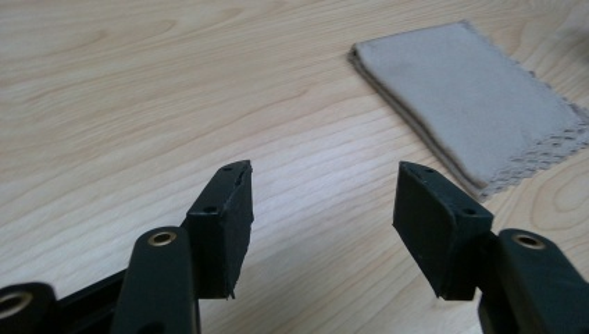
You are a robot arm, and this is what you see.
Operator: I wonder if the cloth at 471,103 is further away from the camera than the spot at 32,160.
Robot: yes
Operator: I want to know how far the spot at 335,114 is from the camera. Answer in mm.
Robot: 176mm
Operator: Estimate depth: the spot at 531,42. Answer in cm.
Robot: 25.9cm
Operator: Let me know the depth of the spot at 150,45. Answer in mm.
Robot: 188mm
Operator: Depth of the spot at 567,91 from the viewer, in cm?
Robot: 22.4cm
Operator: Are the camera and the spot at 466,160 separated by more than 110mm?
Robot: yes
